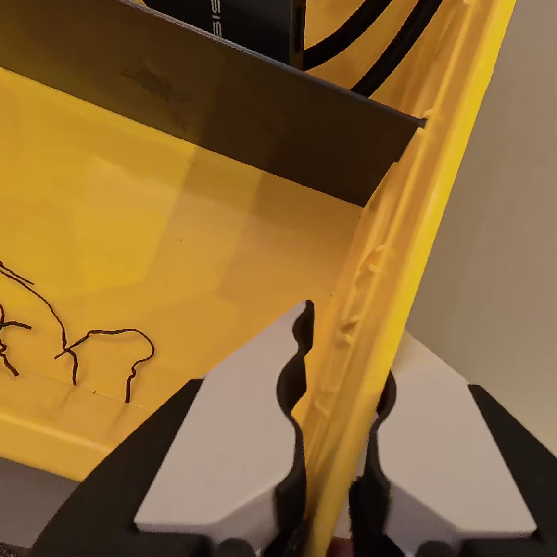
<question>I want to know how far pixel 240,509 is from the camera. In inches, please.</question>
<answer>I'd estimate 2.4 in.</answer>
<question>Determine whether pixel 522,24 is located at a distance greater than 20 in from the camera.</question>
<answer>Nope</answer>
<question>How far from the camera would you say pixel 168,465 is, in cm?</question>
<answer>Looks like 7.2 cm.</answer>
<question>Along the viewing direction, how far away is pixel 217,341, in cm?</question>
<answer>Pixel 217,341 sits about 19.0 cm away.</answer>
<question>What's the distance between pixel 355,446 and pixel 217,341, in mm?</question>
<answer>Approximately 115 mm.</answer>
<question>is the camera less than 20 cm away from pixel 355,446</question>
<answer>Yep</answer>
